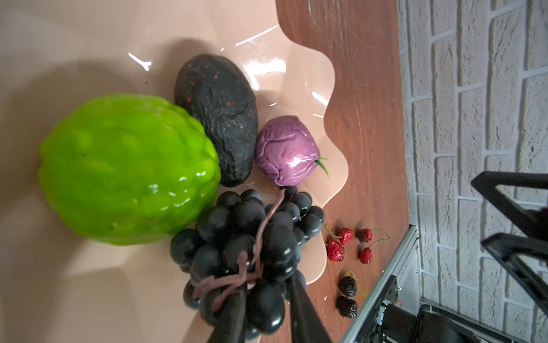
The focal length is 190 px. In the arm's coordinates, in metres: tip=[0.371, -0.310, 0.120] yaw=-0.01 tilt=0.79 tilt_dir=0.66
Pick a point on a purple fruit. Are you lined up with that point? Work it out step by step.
Purple fruit: at (284, 149)
Where the gripper would land if lowered straight down: (268, 289)
Error right in the image ~ 0.048 m
Error up in the image ~ 0.071 m
Image right, in the arm's axes = (cos(yaw), sin(yaw)) = (cos(-0.01), sin(-0.01)) = (1.000, -0.010)
Image up, in the arm's axes = (-sin(yaw), cos(yaw)) = (0.010, 1.000)
Move = error right * image right + error up * image up = 0.048 * (1.000, -0.010) + 0.071 * (0.010, 1.000) = (0.049, 0.071) m
New position = tip + move = (0.371, -0.310) + (0.049, 0.071) = (0.420, -0.239) m
Length of the move = sqrt(0.049**2 + 0.071**2) = 0.086 m
Lined up (within 0.02 m)? 0.086 >= 0.02, so no
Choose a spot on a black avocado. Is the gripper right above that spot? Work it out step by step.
Black avocado: at (219, 116)
Where the gripper would land if lowered straight down: (268, 289)
Error right in the image ~ -0.005 m
Error up in the image ~ 0.087 m
Image right, in the arm's axes = (cos(yaw), sin(yaw)) = (cos(-0.01), sin(-0.01)) = (1.000, -0.010)
Image up, in the arm's axes = (-sin(yaw), cos(yaw)) = (0.010, 1.000)
Move = error right * image right + error up * image up = -0.005 * (1.000, -0.010) + 0.087 * (0.010, 1.000) = (-0.004, 0.087) m
New position = tip + move = (0.371, -0.310) + (-0.004, 0.087) = (0.367, -0.223) m
Length of the move = sqrt((-0.004)**2 + 0.087**2) = 0.087 m
Lined up (within 0.02 m)? 0.087 >= 0.02, so no
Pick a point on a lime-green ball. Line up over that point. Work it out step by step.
Lime-green ball: at (127, 166)
Where the gripper would land if lowered straight down: (268, 289)
Error right in the image ~ -0.054 m
Error up in the image ~ 0.055 m
Image right, in the arm's axes = (cos(yaw), sin(yaw)) = (cos(-0.01), sin(-0.01)) = (1.000, -0.010)
Image up, in the arm's axes = (-sin(yaw), cos(yaw)) = (0.010, 1.000)
Move = error right * image right + error up * image up = -0.054 * (1.000, -0.010) + 0.055 * (0.010, 1.000) = (-0.053, 0.056) m
New position = tip + move = (0.371, -0.310) + (-0.053, 0.056) = (0.318, -0.254) m
Length of the move = sqrt((-0.053)**2 + 0.056**2) = 0.077 m
Lined up before moving (within 0.02 m)? 0.077 >= 0.02, so no
